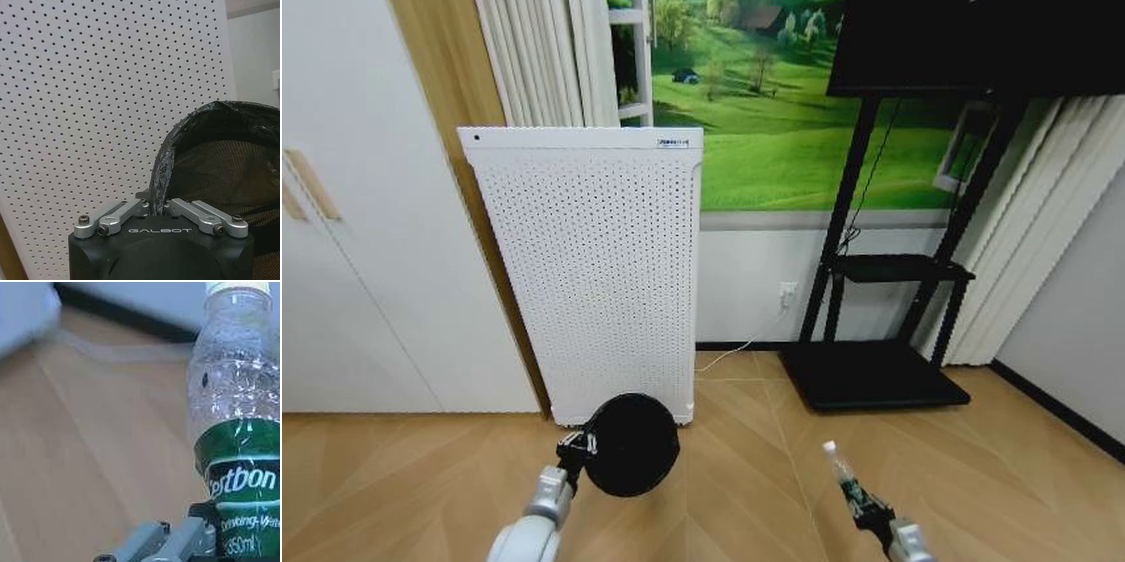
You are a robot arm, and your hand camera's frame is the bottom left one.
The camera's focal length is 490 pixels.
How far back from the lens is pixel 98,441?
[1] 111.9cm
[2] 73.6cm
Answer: [2]
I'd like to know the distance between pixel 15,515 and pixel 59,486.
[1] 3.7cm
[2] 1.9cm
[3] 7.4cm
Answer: [3]
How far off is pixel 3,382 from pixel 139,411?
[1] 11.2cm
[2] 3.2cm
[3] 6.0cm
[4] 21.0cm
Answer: [4]
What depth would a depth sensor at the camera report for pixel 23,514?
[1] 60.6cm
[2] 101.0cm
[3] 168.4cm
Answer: [1]
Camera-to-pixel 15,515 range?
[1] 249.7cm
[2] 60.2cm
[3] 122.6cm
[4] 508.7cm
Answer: [2]
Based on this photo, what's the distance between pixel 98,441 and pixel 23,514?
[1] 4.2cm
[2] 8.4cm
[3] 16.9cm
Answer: [3]
